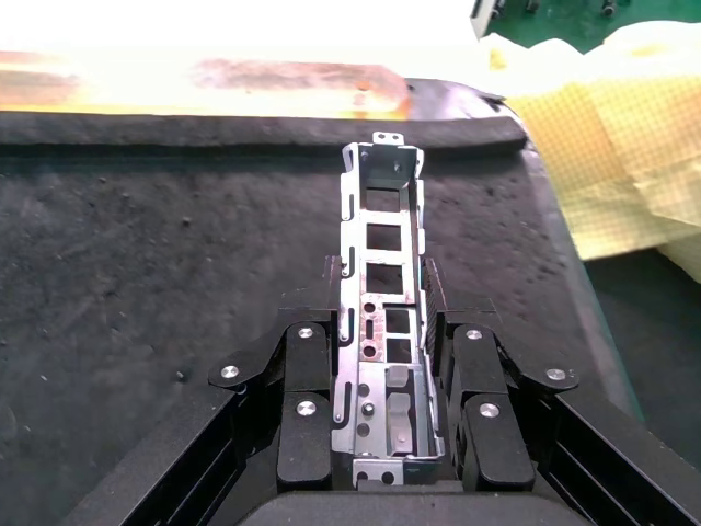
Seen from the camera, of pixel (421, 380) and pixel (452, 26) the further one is pixel (452, 26).
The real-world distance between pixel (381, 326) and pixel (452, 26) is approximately 12 in.
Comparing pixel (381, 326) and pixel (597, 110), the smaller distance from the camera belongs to pixel (381, 326).
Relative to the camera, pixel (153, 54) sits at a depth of 11 in.
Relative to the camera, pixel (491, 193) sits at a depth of 10 in.
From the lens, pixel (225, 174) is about 9 in away.
